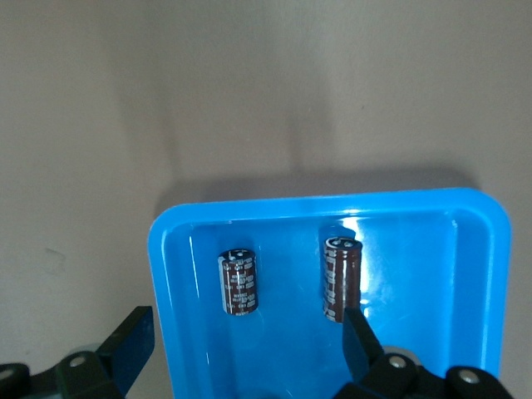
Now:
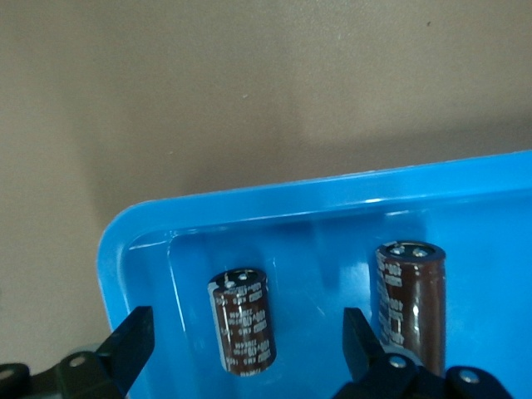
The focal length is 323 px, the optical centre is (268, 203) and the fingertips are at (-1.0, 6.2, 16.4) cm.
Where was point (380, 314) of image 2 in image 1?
[324, 281]
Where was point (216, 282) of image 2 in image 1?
[223, 256]
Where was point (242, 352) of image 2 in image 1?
[237, 300]
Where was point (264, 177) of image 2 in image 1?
[256, 192]
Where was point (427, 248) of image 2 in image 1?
[353, 241]
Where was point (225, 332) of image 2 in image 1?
[227, 287]
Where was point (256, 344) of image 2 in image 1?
[246, 296]
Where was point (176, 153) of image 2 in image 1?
[200, 172]
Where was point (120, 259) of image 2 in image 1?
[164, 238]
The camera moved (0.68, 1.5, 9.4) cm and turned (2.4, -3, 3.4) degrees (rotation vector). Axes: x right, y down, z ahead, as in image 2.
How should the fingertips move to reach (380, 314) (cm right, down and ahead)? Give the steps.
Same point in image 1: (324, 281)
Lens distortion: small
With the camera's turn undone = (324, 281) rotated by (-2.4, 3, -3.4) degrees = (347, 292)
Shift in x = 347 − 380 = -33 px
Pixels from centre = 347 − 268 = 79 px
Depth = (focal length × move right − pixels from centre × move ahead) ÷ shift = (323 × 0.68 − 79 × 9.4) ÷ (-33) = (219.64 − 742.6) ÷ (-33) = -522.96 ÷ (-33) = 15.8 cm
Right of the camera = (x − centre x) × depth ÷ focal length = (380 − 268) × 15.8 ÷ 323 = 5.5 cm
Down from the camera = (y − centre y) × depth ÷ focal length = (314 − 203) × 15.8 ÷ 323 = 5.4 cm
Offset = (right, down, depth) − fingertips = (5.5, 5.4, 15.8) − (-1.0, 6.2, 16.4) = (6.5, -0.8, -0.6) cm
Between the fingers? no
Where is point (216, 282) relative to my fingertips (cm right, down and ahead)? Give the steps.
Same point in image 1: (223, 256)
Lens distortion: small
With the camera's turn undone = (223, 256) rotated by (-2.4, 3, -3.4) degrees = (243, 272)
Shift in x = 243 − 216 = 27 px
Pixels from centre = 243 − 268 = -25 px
Depth = (focal length × move right − pixels from centre × move ahead) ÷ shift = (323 × 0.68 − (-25) × 9.4) ÷ 27 = (219.64 − (-235)) ÷ 27 = 454.64 ÷ 27 = 16.8 cm
Right of the camera = (x − centre x) × depth ÷ focal length = (216 − 268) × 16.8 ÷ 323 = -2.7 cm
Down from the camera = (y − centre y) × depth ÷ focal length = (282 − 203) × 16.8 ÷ 323 = 4.1 cm
Offset = (right, down, depth) − fingertips = (-2.7, 4.1, 16.8) − (-1.0, 6.2, 16.4) = (-1.7, -2.1, 0.4) cm
Between the fingers? no
